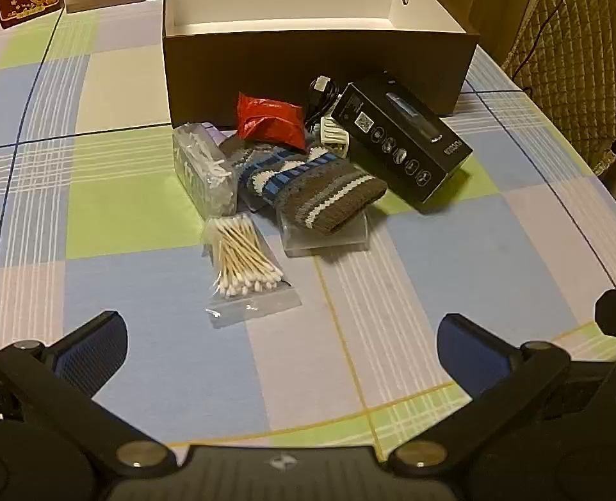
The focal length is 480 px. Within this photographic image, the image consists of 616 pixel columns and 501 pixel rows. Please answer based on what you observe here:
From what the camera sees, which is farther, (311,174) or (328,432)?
(311,174)

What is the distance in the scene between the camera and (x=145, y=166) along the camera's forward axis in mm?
465

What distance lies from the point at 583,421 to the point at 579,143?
1.103 metres

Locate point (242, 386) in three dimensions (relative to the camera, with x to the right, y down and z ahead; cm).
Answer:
(-4.8, 10.1, 34.4)

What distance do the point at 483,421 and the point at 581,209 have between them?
51.6 cm

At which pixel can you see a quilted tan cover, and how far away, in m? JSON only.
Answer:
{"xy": [609, 50], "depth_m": 0.818}

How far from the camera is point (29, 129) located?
48.0 cm

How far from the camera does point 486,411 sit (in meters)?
0.074

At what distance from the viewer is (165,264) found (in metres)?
0.399

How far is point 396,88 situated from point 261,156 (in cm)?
16.1

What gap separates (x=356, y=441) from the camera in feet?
1.071

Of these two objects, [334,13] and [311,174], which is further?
[334,13]

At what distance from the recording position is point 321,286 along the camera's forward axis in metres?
0.404

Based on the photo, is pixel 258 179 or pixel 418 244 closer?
pixel 258 179

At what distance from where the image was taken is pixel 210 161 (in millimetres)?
408

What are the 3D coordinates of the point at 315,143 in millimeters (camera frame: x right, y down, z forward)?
(7, -101, 444)

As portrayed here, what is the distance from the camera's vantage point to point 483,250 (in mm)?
444

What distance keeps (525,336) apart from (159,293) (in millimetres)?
318
